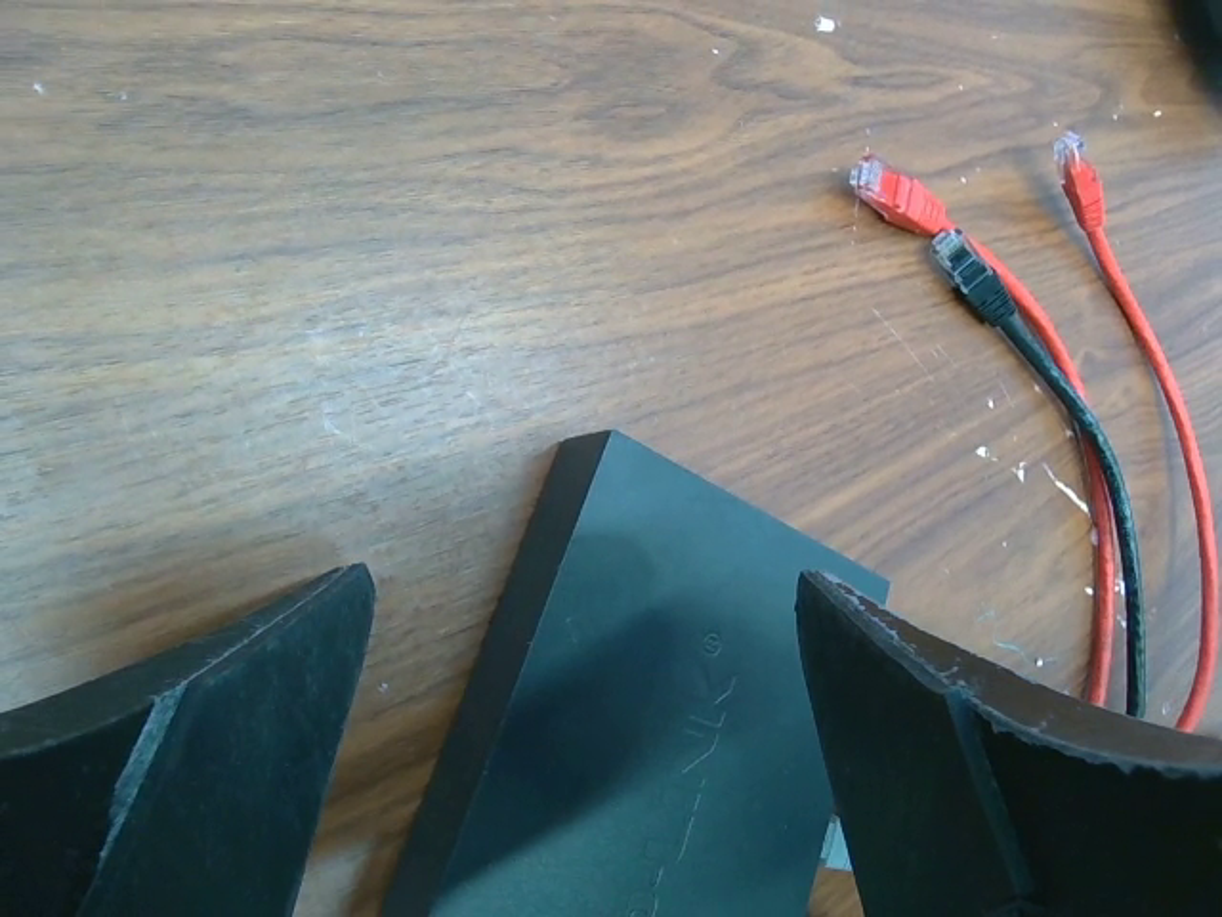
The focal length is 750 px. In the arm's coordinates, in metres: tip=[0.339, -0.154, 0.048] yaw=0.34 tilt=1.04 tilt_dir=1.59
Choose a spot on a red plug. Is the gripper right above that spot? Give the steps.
Red plug: pixel (892, 191)
Where the gripper would land: (557, 585)
Gap right in the picture ≈ 0.124 m
Gap up in the picture ≈ 0.126 m
Picture right, in the arm's axes = (cos(yaw), sin(yaw)) = (cos(0.34), sin(0.34)) = (0.943, 0.333)
Picture up, in the arm's axes = (-sin(yaw), cos(yaw)) = (-0.333, 0.943)
Move = gap right * picture right + gap up * picture up = 0.124 * (0.943, 0.333) + 0.126 * (-0.333, 0.943) = (0.075, 0.160) m
Goal = tip + move = (0.339, -0.154) + (0.075, 0.160) = (0.414, 0.006) m
Distance to move = sqrt(0.075^2 + 0.160^2) = 0.177 m
Lined up (within 0.02 m)? 0.177 >= 0.02, so no
